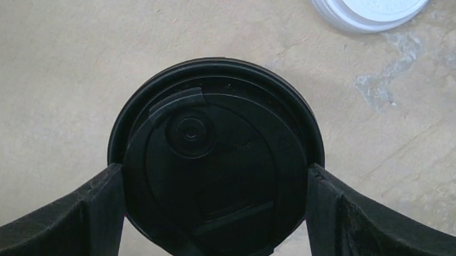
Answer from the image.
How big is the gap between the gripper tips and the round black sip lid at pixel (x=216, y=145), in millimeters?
16 millimeters.
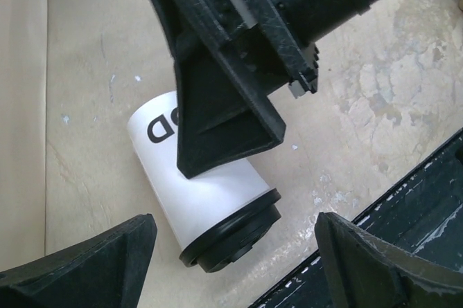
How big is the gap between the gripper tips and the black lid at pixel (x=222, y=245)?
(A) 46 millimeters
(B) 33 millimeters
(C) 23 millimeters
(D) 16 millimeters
(A)
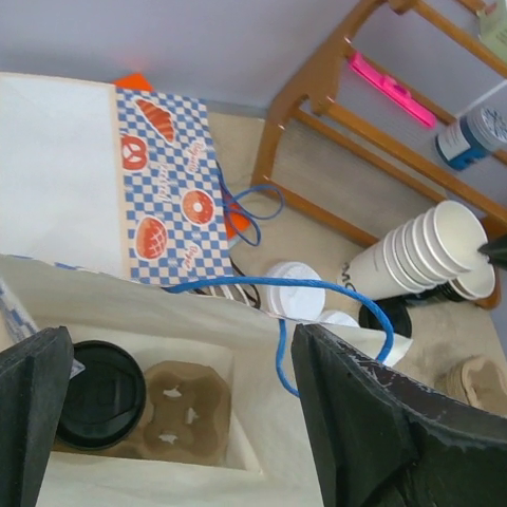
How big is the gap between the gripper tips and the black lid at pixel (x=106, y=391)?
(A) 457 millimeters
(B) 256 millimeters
(B)
